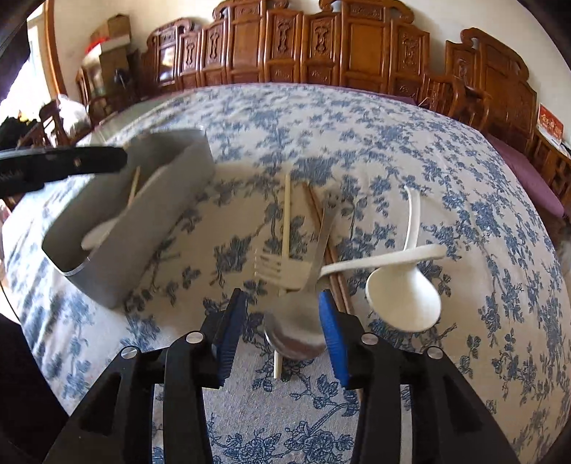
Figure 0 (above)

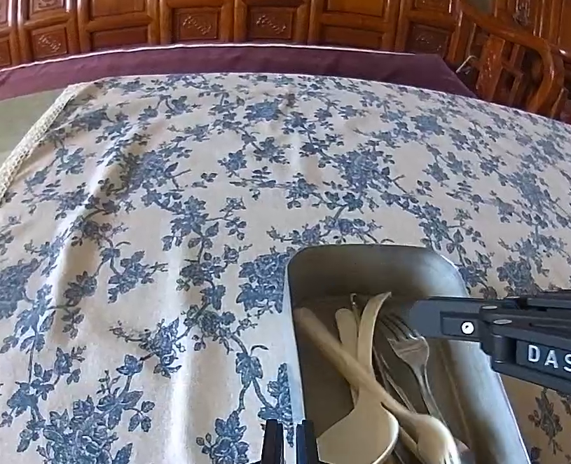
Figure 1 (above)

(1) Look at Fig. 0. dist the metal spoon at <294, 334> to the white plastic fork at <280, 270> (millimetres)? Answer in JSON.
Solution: {"estimate_mm": 54}
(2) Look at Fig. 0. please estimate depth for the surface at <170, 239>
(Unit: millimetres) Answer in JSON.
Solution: {"estimate_mm": 186}
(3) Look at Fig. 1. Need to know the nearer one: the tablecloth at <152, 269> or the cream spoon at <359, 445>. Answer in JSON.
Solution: {"estimate": "cream spoon"}
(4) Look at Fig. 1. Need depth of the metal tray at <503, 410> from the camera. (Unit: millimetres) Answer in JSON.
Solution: {"estimate_mm": 208}
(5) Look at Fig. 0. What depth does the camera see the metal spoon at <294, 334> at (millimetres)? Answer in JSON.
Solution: {"estimate_mm": 119}
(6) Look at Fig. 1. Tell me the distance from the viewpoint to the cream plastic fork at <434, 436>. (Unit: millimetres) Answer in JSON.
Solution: {"estimate_mm": 207}
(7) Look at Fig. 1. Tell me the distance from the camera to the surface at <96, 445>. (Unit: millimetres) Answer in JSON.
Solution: {"estimate_mm": 222}
